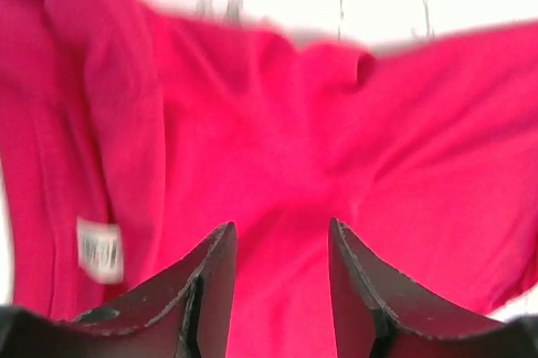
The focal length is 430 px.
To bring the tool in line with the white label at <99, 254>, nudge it left.
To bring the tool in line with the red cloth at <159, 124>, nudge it left.
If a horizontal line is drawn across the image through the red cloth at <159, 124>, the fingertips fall below it.
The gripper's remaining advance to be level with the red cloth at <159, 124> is 57 mm.
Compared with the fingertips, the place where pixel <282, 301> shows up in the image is lower.
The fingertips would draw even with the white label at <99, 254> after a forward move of 23 mm.
